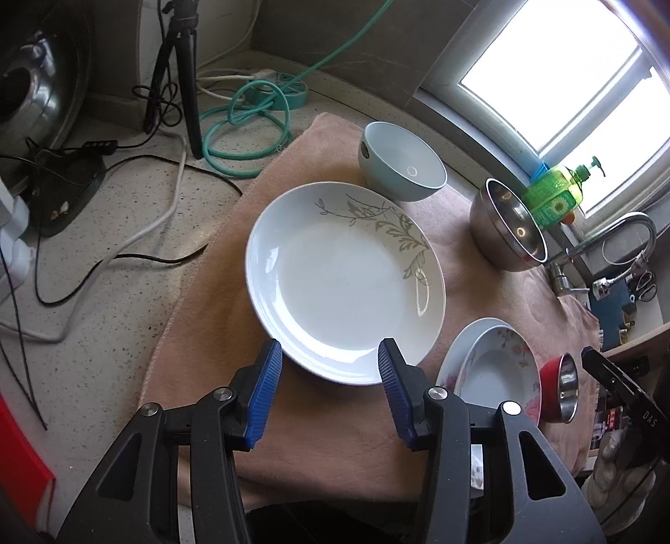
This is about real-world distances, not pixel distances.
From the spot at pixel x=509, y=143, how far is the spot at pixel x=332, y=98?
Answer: 44.3 centimeters
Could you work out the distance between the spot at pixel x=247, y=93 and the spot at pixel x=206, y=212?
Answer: 25.2 centimeters
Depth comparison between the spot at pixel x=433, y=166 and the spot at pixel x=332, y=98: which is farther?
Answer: the spot at pixel x=332, y=98
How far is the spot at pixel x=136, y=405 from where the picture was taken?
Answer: 14.8 centimeters
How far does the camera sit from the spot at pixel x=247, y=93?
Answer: 32.9 centimeters
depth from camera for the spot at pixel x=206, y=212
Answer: 24.2 centimeters
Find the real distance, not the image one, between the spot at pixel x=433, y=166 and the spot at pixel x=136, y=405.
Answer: 39.7 centimeters
